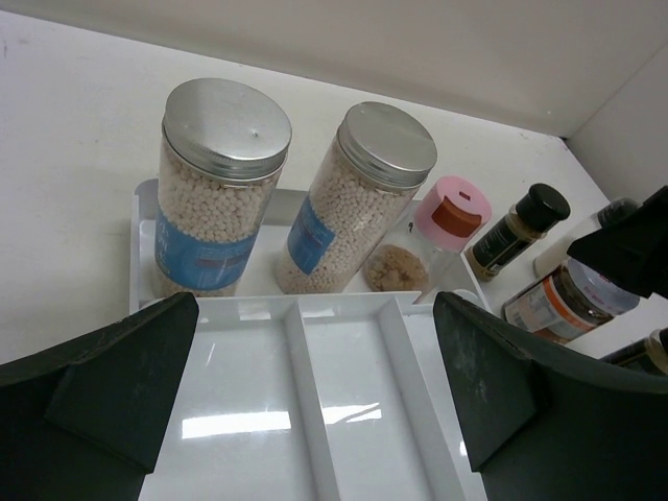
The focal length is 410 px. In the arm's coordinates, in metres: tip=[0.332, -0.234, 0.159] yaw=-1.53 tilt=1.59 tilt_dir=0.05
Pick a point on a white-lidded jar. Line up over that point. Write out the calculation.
White-lidded jar: at (225, 133)
Going straight down, the gripper lands at: (233, 422)
Gap right in the picture ≈ -0.046 m
Gap up in the picture ≈ 0.073 m
Picture right, in the arm's axes = (cos(yaw), sin(yaw)) = (cos(-1.53), sin(-1.53)) = (0.041, -0.999)
Picture up, in the arm's axes = (-sin(yaw), cos(yaw)) = (0.999, 0.041)
Move = gap right × picture right + gap up × picture up = -0.046 × (0.041, -0.999) + 0.073 × (0.999, 0.041) = (0.071, 0.049) m
New position = tip + move = (0.332, -0.234) + (0.071, 0.049) = (0.403, -0.185) m
Length of the move = √(0.071² + 0.049²) = 0.086 m
Lined up before the move (within 0.02 m)? 0.086 ≥ 0.02, so no
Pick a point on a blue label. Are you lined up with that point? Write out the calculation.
Blue label: at (309, 239)
Going straight down, the gripper lands at: (233, 422)
Gap right in the picture ≈ 0.021 m
Gap up in the picture ≈ 0.098 m
Picture right, in the arm's axes = (cos(yaw), sin(yaw)) = (cos(-1.53), sin(-1.53)) = (0.041, -0.999)
Picture up, in the arm's axes = (-sin(yaw), cos(yaw)) = (0.999, 0.041)
Move = gap right × picture right + gap up × picture up = 0.021 × (0.041, -0.999) + 0.098 × (0.999, 0.041) = (0.099, -0.017) m
New position = tip + move = (0.332, -0.234) + (0.099, -0.017) = (0.431, -0.251) m
Length of the move = √(0.099² + (-0.017)²) = 0.100 m
Lined up (within 0.02 m)? 0.100 ≥ 0.02, so no
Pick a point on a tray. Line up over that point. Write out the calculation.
Tray: at (258, 282)
Going straight down, the gripper lands at: (233, 422)
Gap right in the picture ≈ 0.002 m
Gap up in the picture ≈ 0.105 m
Picture right, in the arm's axes = (cos(yaw), sin(yaw)) = (cos(-1.53), sin(-1.53)) = (0.041, -0.999)
Picture up, in the arm's axes = (-sin(yaw), cos(yaw)) = (0.999, 0.041)
Move = gap right × picture right + gap up × picture up = 0.002 × (0.041, -0.999) + 0.105 × (0.999, 0.041) = (0.105, 0.002) m
New position = tip + move = (0.332, -0.234) + (0.105, 0.002) = (0.437, -0.232) m
Length of the move = √(0.105² + 0.002²) = 0.105 m
Lined up before the move (within 0.02 m)? 0.105 ≥ 0.02, so no
